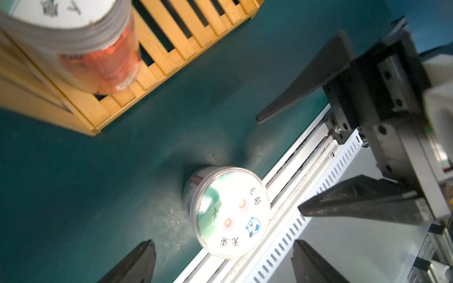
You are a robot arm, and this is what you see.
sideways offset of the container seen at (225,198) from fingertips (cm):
0.2 right
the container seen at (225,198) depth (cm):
15.2
